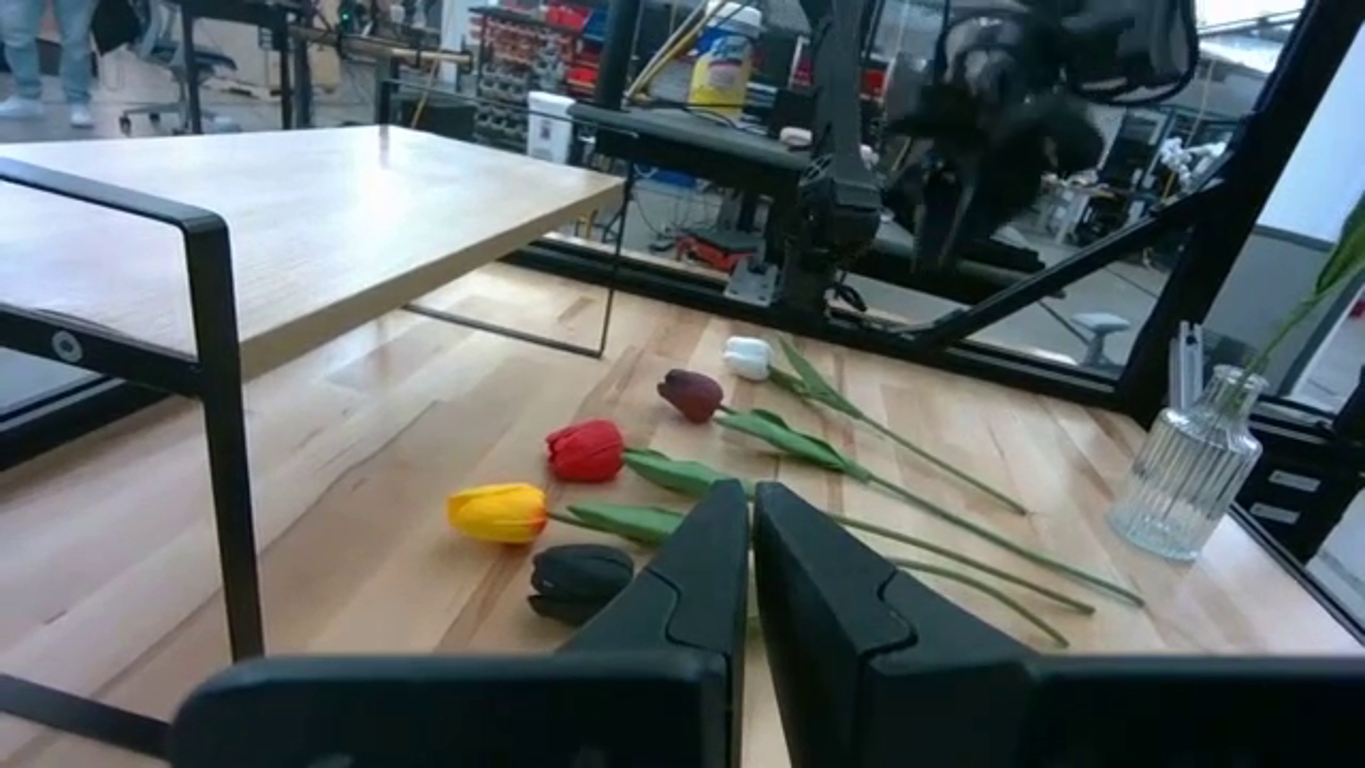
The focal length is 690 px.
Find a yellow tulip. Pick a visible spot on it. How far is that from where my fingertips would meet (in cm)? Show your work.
Where the fingertips would meet: pixel (752, 510), depth ≈ 11.0 cm
Yellow tulip: pixel (495, 513), depth ≈ 34.1 cm
Ahead = object depth - fingertip depth = 34.1 - 11.0 = 23.1 cm
Right of the fingertips ≈ -10.5 cm
Down from the fingertips ≈ 4.2 cm
Total distance = √(ahead² + right² + down²) = √(23.1² + (-10.5)² + 4.2²) = 25.7 cm
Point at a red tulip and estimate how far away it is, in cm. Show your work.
Position in the image: (585, 446)
Edge pixels: (549, 451), (623, 451)
Apparent size = 623 - 549 = 74 px
Actual size ≈ 4.5 cm
Depth = focal length · actual size / apparent size = 690 · 4.5 / 74 = 42.0 cm
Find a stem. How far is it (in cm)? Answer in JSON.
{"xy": [926, 504], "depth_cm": 48.1}
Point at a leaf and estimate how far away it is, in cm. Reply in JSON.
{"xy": [643, 523], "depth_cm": 36.2}
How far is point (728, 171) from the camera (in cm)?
102.8
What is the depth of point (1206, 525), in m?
0.472
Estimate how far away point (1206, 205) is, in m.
0.680
